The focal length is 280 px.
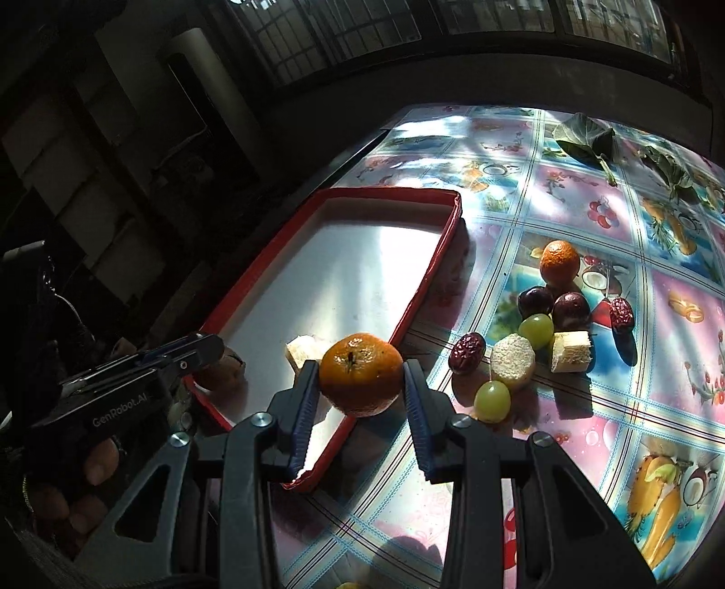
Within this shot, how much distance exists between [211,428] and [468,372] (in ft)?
0.745

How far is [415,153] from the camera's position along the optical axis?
39.7cm

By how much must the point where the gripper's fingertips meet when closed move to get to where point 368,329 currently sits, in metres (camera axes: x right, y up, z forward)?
(0.006, 0.012, 0.093)

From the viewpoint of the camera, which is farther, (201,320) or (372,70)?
(372,70)

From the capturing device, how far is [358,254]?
28.4 centimetres

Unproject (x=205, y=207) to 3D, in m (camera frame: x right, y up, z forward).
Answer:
(-0.933, 0.557, 1.448)

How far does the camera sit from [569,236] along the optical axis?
7.89 inches

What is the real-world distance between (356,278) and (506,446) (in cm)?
21.3

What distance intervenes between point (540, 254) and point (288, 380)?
241 mm

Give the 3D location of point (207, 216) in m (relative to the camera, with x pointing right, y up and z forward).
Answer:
(-0.929, 0.506, 1.477)

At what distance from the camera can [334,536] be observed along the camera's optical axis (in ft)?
0.424

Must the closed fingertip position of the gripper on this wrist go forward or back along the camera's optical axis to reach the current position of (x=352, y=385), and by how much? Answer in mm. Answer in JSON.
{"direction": "back", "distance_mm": 32}

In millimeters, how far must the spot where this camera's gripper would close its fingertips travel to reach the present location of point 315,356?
72

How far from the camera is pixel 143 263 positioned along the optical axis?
144.5 centimetres

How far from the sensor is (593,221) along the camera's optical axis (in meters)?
0.196

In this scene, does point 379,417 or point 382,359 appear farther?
point 379,417

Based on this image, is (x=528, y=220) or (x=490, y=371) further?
(x=528, y=220)

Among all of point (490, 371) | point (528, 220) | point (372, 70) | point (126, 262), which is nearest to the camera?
point (490, 371)

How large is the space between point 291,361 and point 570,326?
20.2cm

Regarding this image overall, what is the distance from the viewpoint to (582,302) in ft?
0.467

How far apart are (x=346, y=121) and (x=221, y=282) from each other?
4.705 ft

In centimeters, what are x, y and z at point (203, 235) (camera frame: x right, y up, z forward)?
(-97.0, 39.2, 150.8)

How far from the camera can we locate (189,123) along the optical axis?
124.4 cm

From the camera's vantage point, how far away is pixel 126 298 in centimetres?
140.0

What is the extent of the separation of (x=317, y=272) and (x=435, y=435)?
0.788ft

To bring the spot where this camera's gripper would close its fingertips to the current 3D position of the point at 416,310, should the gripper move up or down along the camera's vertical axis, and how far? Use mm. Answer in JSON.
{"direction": "up", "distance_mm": 28}

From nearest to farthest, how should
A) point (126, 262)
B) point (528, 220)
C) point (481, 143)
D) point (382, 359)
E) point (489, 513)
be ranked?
point (489, 513) → point (382, 359) → point (528, 220) → point (481, 143) → point (126, 262)
